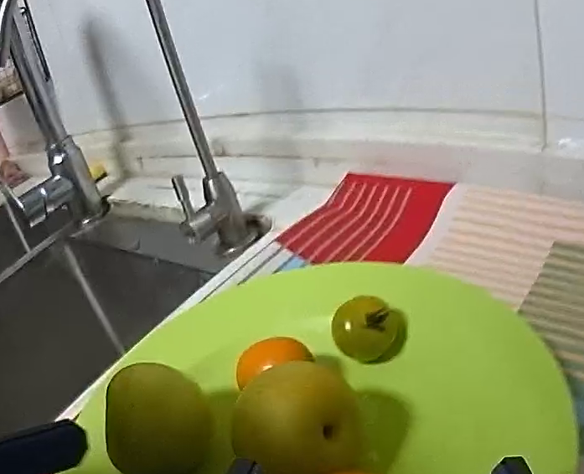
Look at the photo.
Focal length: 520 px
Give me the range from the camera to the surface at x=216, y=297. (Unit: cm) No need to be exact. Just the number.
29

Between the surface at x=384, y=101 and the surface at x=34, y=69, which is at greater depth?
surface at x=34, y=69

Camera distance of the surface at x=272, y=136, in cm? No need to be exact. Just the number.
46

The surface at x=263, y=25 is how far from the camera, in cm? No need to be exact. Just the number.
41

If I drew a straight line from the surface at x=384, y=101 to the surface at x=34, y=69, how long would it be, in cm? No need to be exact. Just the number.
40

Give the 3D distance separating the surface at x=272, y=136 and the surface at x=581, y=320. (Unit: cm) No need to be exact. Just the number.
31

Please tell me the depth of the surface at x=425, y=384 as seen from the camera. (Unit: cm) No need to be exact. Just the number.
21

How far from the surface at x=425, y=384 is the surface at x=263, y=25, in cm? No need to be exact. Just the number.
32

